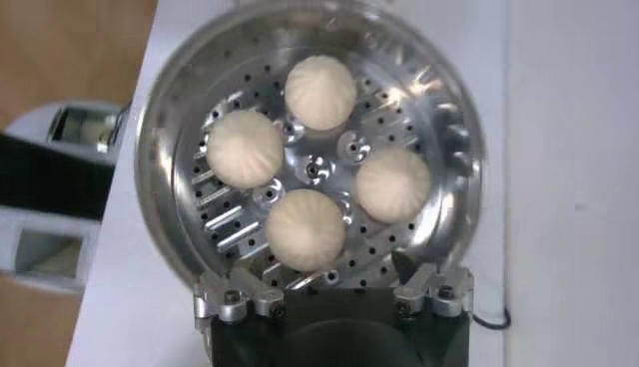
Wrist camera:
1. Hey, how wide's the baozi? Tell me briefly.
Probably around 7.3 centimeters.
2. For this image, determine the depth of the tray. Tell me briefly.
It's roughly 34.6 centimeters from the lens.
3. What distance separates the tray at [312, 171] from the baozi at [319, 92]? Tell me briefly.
I get 8.0 centimeters.
